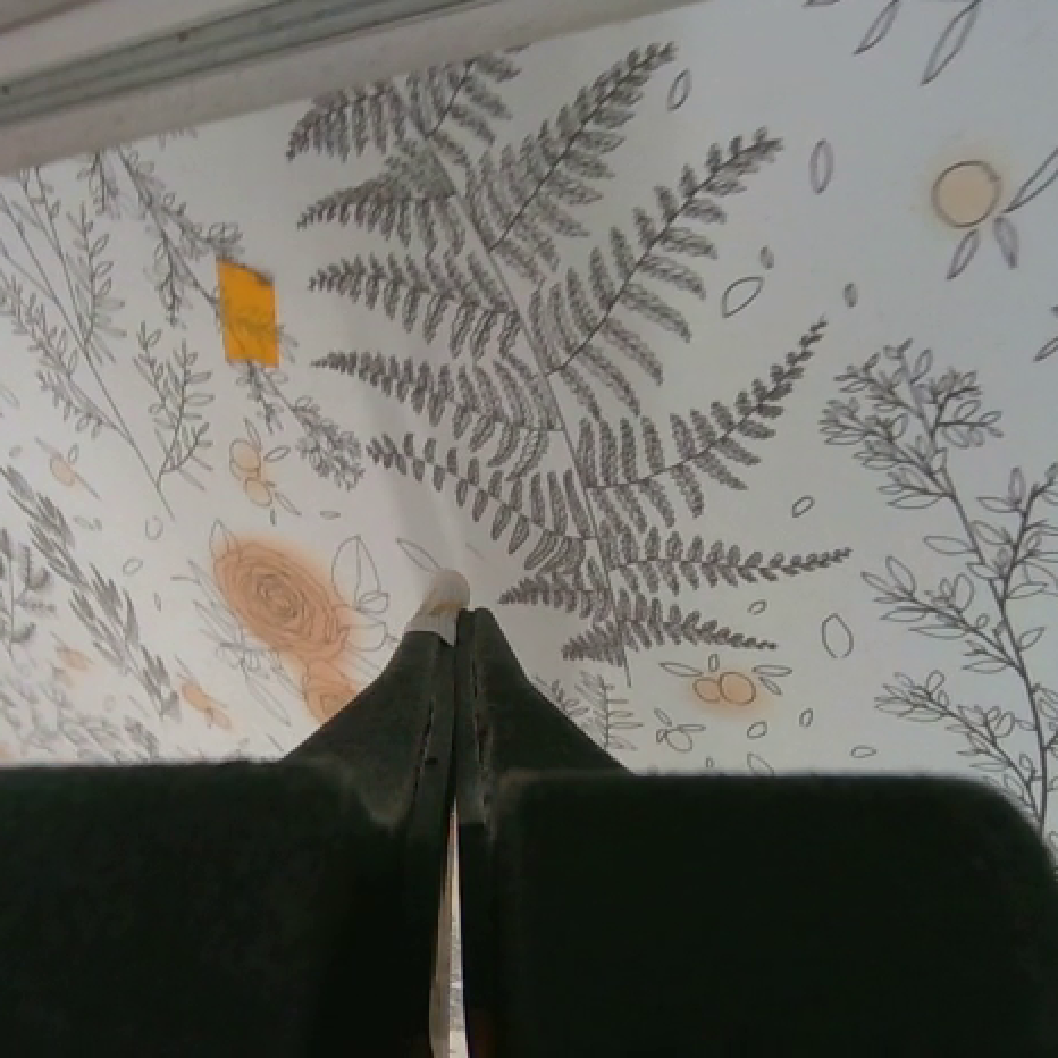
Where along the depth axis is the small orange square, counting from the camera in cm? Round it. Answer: 19 cm
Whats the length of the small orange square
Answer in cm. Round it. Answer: 2 cm
